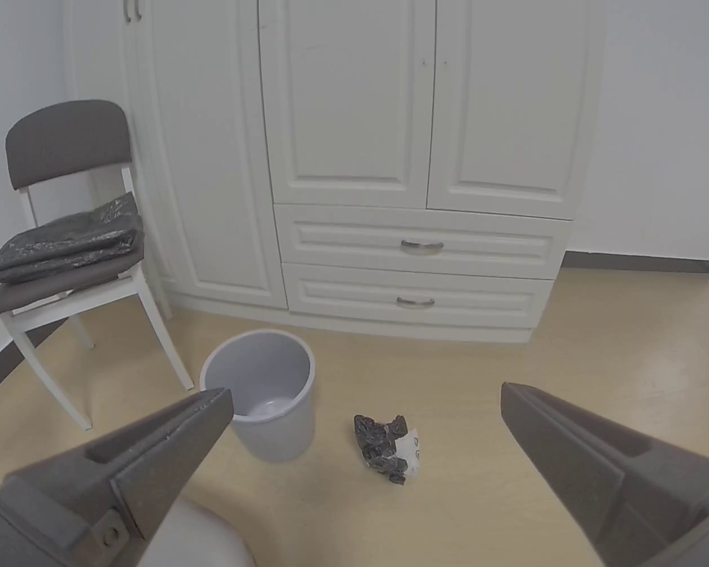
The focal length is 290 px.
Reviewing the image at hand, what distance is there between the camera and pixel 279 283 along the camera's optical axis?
2.944ft

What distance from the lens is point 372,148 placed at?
624 mm

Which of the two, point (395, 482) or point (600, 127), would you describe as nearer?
point (395, 482)

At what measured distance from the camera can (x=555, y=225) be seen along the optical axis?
2.130 ft

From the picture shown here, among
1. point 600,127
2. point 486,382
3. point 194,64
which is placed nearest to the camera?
point 194,64

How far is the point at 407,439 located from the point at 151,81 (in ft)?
3.64

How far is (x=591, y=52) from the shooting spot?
1.315ft

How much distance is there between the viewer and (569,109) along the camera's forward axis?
1.598 feet

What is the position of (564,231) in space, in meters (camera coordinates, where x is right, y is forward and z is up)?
(0.551, 0.652, 0.122)

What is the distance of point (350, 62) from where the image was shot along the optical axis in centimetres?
52.0

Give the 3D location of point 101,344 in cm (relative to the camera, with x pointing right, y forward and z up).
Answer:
(-93.1, 87.2, -25.4)

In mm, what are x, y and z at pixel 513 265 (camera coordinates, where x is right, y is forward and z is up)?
(434, 732, 42)

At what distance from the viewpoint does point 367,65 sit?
51.9cm

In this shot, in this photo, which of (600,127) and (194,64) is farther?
(600,127)

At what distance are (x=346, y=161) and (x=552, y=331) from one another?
91.4 cm

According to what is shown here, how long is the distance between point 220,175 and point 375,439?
73.9cm

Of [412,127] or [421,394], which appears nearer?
[412,127]

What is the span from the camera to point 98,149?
608 mm

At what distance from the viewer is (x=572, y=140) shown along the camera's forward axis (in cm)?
52.5

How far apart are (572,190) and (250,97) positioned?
824mm

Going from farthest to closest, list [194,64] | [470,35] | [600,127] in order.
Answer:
[600,127]
[194,64]
[470,35]

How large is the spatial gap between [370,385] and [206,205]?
70.0cm

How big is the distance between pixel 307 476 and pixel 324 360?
1.157 ft
